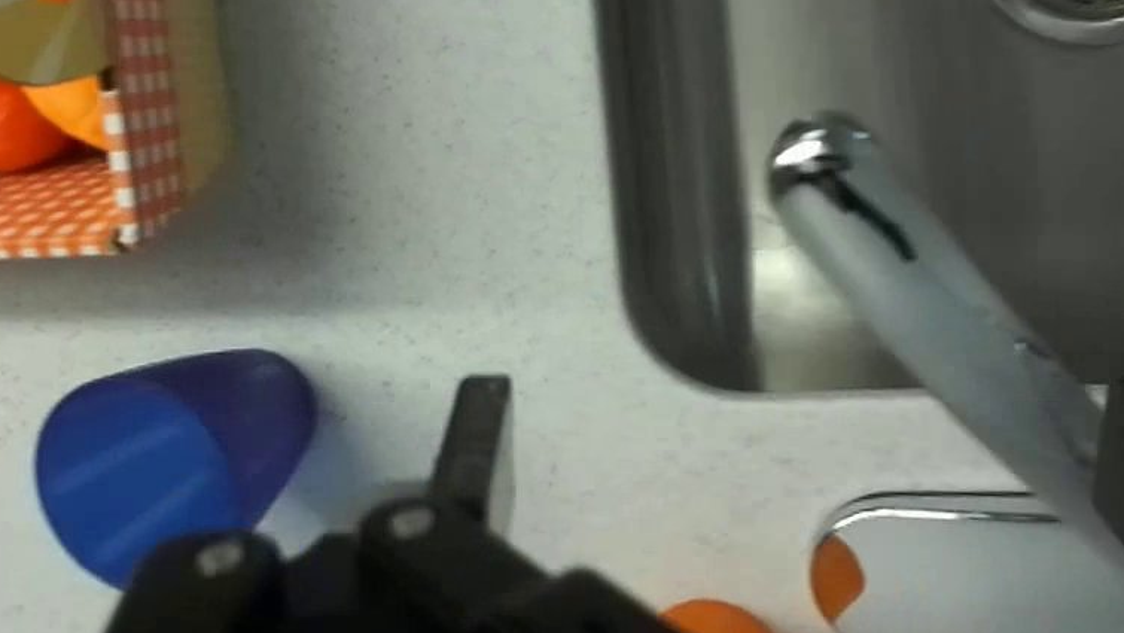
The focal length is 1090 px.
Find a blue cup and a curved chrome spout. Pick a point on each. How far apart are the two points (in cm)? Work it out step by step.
Blue cup: pixel (171, 444), depth ≈ 42.4 cm
Curved chrome spout: pixel (865, 228), depth ≈ 22.1 cm
Gap across the image ≈ 23.1 cm
Depth gap = 42.4 - 22.1 = 20.3 cm
Distance = sqrt(gap across the image^2 + depth gap^2) = sqrt(23.1^2 + 20.3^2) = 30.8 cm
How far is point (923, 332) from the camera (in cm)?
23.0
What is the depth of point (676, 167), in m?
0.496
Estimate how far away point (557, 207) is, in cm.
38.8
